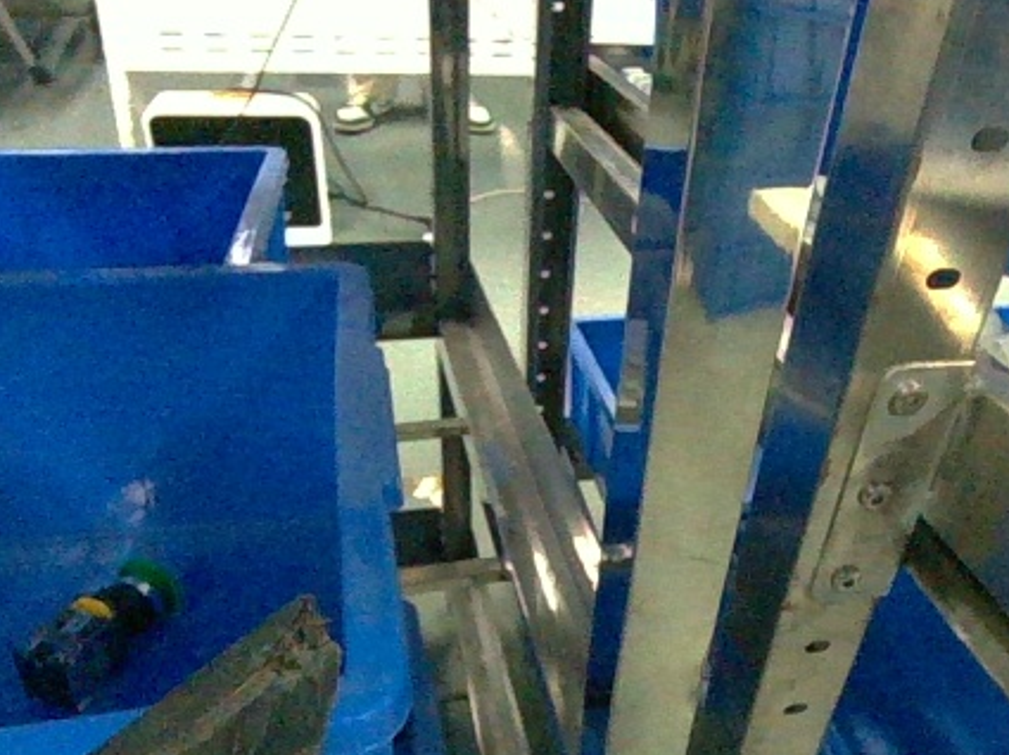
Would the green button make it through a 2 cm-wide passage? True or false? false
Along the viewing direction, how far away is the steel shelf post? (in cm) roughly 37.0 cm
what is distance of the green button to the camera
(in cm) roughly 47.9 cm
